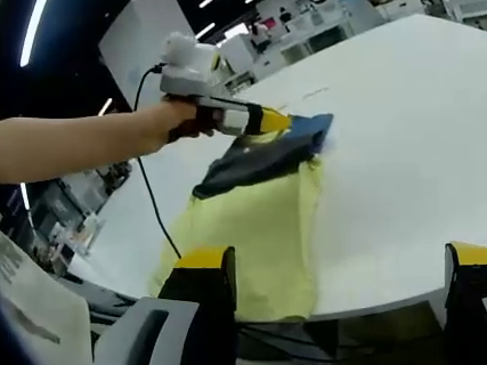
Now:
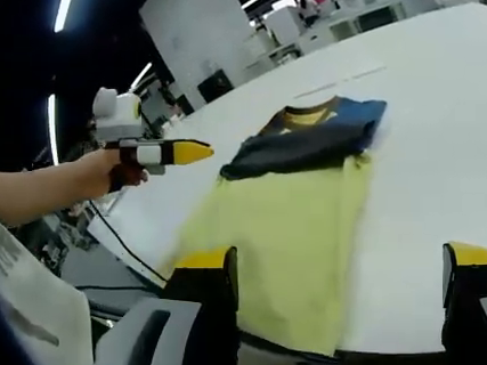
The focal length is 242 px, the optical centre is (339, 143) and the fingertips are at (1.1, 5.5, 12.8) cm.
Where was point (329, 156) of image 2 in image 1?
[285, 165]
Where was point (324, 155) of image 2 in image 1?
[281, 164]
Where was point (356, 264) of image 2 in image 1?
[317, 253]
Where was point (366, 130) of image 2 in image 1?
[315, 139]
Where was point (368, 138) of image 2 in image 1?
[318, 145]
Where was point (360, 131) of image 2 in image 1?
[310, 140]
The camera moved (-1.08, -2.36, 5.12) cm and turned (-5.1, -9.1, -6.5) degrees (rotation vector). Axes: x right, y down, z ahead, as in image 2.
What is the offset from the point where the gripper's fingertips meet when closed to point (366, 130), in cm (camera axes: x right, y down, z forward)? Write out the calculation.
Match in image 1: (315, 139)
Lens distortion: small
With the camera's turn undone = (315, 139) rotated by (5.1, 9.1, 6.5) degrees = (355, 117)
Shift in y = 117 - 130 = -13 px
Pixels from centre = 117 - 143 = -26 px
Depth = (focal length × move down - pixels from centre × move ahead) / shift = (242 × (-2.36) - (-26) × 5.12) / (-13) = (-571.12 - (-133.12)) / (-13) = -438 / (-13) = 33.7 cm
Right of the camera = (x - centre x) × depth / focal length = (366 - 339) × 33.7 / 242 = 3.8 cm
Down from the camera = (y - centre y) × depth / focal length = (130 - 143) × 33.7 / 242 = -1.8 cm
Offset = (right, down, depth) - fingertips = (3.8, -1.8, 33.7) - (1.1, 5.5, 12.8) = (2.7, -7.3, 20.9) cm
If I closed now, would that point be between the fingertips? no
